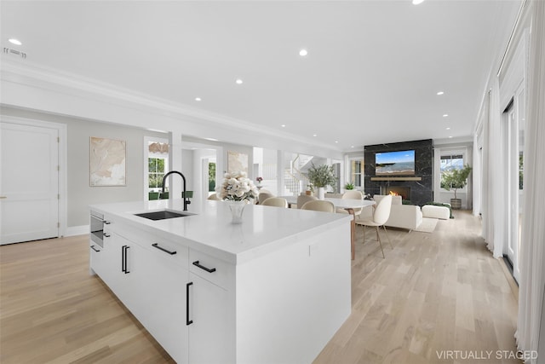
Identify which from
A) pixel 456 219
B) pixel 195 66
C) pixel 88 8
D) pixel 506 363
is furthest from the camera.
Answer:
pixel 456 219

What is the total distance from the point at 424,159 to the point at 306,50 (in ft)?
26.8

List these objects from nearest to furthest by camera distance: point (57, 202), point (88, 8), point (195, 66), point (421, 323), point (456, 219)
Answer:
point (421, 323) → point (88, 8) → point (195, 66) → point (57, 202) → point (456, 219)

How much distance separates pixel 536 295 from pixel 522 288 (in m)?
0.29

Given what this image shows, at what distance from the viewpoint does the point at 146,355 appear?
1476mm

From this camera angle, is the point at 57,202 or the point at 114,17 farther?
the point at 57,202

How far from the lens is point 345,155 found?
11.9 meters

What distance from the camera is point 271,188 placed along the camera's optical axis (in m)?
9.77

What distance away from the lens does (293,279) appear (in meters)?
1.25

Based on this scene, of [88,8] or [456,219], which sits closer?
[88,8]

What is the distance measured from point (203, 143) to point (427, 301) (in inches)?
248

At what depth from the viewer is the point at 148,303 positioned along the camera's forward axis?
151 cm

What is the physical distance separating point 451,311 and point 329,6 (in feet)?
9.31

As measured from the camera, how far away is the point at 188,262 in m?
1.16

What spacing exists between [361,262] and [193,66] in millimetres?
3518

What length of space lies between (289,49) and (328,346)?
9.76ft

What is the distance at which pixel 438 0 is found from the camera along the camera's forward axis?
204 centimetres

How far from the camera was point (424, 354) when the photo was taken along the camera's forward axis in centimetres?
148

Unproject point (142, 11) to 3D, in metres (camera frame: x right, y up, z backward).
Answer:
(-1.22, 1.59, -2.18)

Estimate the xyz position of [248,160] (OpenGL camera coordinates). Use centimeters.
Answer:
(-83, 72, -793)

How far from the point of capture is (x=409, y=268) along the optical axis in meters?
2.89

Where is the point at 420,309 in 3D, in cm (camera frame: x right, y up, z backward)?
(126, -108, -198)

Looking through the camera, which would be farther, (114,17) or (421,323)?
(114,17)
